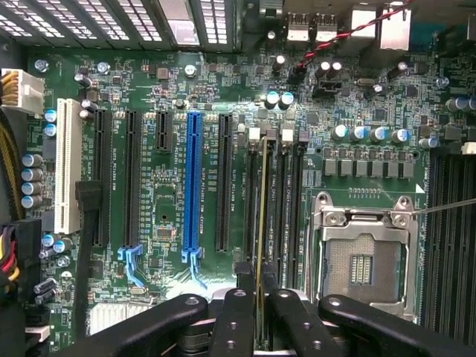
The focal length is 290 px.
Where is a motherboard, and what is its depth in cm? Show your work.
Pixel: (225, 163)
Edges: (42, 199), (426, 200)
Size in the image = sqrt((426 - 42)^2 + (200 - 199)^2) = 384 px
Physical size ≈ 26.5 cm
Distance = focal length * physical size / size in the image = 290 * 26.5 / 384 = 20.0 cm
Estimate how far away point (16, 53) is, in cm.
19.5
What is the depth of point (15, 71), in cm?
17.4
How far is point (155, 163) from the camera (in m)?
0.20
